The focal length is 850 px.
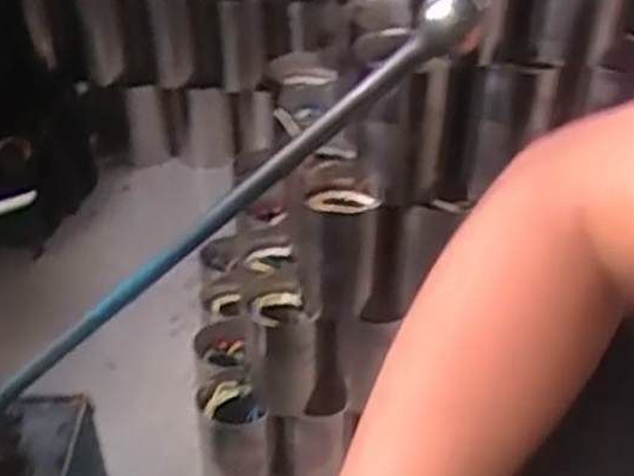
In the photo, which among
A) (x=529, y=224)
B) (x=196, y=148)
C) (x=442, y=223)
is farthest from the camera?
(x=196, y=148)

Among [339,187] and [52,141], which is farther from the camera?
[52,141]

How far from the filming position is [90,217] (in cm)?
150.6

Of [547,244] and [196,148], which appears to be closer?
[547,244]

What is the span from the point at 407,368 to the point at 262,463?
2.030 feet

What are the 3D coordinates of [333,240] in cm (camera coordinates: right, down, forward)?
(1.6, 0.3, 81.7)

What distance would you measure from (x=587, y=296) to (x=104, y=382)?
95.1cm

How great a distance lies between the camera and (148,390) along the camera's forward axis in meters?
1.220

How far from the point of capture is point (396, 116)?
752mm

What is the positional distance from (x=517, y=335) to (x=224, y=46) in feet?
4.318

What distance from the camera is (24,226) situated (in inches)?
56.87

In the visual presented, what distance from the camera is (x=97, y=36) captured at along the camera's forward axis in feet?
5.340

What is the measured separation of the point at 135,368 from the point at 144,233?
1.155 ft

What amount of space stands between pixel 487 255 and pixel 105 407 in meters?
0.929

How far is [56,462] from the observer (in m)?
0.726

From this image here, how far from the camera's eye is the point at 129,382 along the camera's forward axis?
1219 mm

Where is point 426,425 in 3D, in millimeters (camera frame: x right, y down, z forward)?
(53, 90, 405)

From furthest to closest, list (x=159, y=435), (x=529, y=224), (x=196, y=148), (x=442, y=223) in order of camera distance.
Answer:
(x=196, y=148)
(x=159, y=435)
(x=442, y=223)
(x=529, y=224)

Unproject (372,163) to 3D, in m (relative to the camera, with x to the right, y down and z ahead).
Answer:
(0.054, -0.072, 0.833)

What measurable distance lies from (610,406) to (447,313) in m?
0.176

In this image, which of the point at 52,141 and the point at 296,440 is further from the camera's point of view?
the point at 52,141

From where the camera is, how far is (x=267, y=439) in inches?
37.56

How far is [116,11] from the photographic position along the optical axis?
162.6 cm
